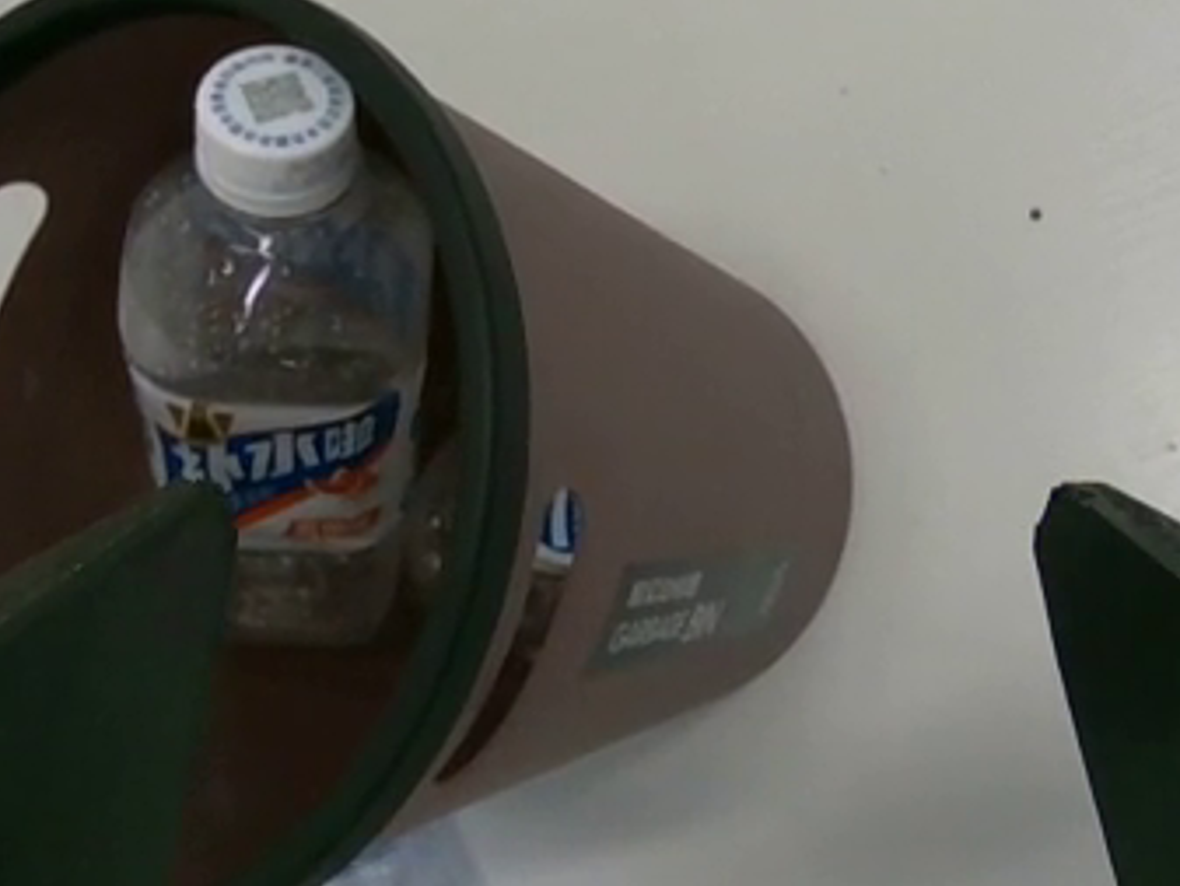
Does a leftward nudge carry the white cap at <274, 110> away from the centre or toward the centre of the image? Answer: away from the centre
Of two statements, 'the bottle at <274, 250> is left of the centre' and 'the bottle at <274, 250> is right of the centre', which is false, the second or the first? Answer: the second
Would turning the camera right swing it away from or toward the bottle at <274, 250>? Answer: away from
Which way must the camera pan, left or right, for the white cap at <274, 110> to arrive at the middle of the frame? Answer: left
